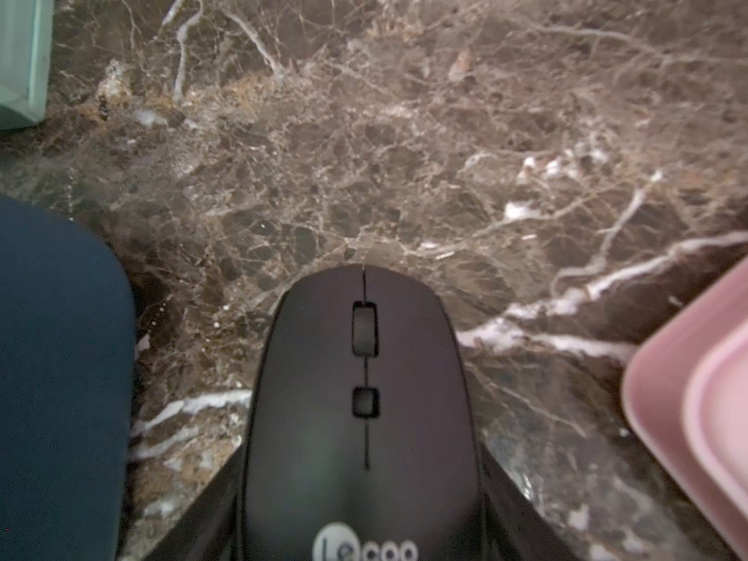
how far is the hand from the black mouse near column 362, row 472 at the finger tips Approximately 0.03m.
